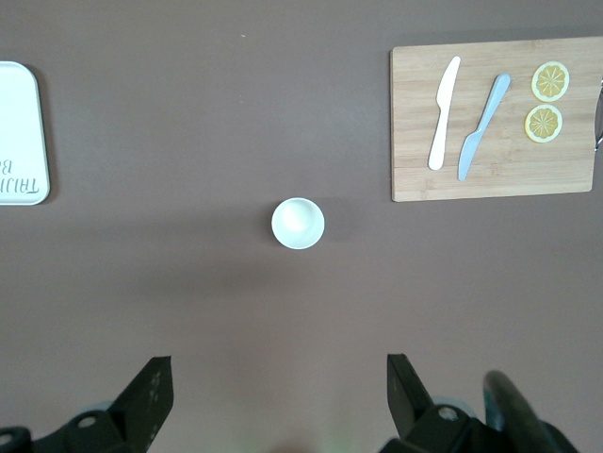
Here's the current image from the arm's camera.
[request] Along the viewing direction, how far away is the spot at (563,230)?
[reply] 62.5 centimetres.
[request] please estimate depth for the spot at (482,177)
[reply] 59.4 centimetres.
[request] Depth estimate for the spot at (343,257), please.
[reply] 62.8 centimetres.
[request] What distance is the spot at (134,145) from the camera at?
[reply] 58.9 centimetres.
